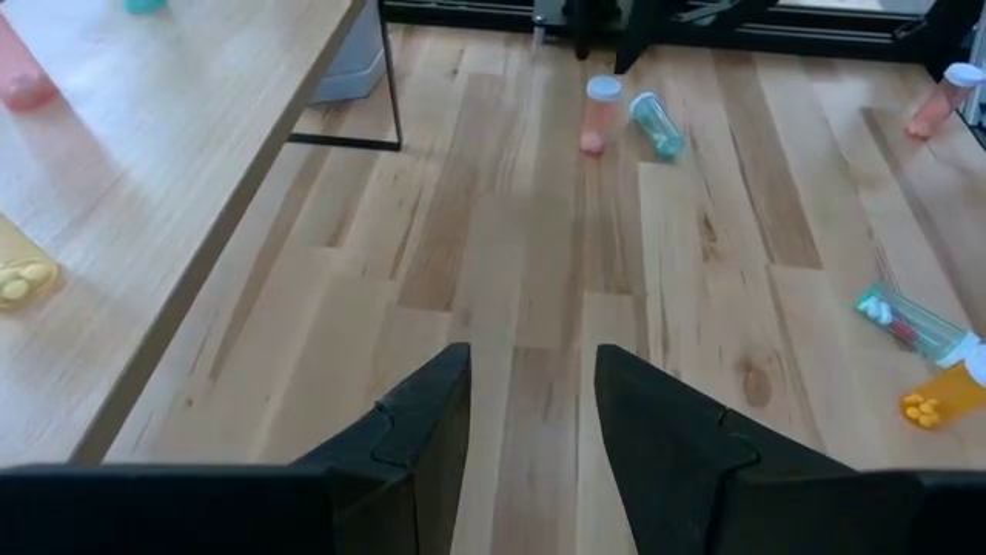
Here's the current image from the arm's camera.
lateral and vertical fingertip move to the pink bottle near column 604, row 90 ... right by 3 inches and up by 2 inches
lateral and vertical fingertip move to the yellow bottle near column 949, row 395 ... right by 10 inches and down by 4 inches
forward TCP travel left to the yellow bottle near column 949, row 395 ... 6 inches
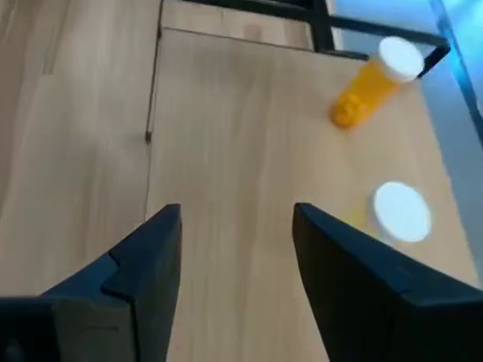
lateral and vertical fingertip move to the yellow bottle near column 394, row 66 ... right by 3 inches and up by 1 inch
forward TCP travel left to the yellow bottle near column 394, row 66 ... 4 inches
